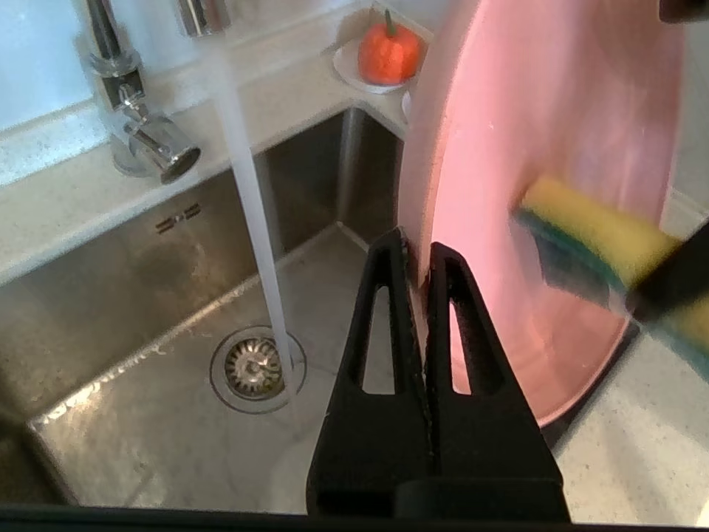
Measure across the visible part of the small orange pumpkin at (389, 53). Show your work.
Real size ~ 7.8 cm
Opposite edges: (365, 81), (410, 30)
Apparent size = sqrt((410 - 365)**2 + (81 - 30)**2) = 68 px
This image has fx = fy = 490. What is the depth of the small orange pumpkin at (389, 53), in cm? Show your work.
Distance from the camera = focal length * real size / apparent size = 490 * 7.8 / 68 = 56.2 cm
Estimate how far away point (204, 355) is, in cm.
63.2
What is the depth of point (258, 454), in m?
0.573
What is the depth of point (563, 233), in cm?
16.8
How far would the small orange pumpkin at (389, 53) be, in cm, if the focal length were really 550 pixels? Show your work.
Distance from the camera = focal length * real size / apparent size = 550 * 7.8 / 68 = 63.1 cm
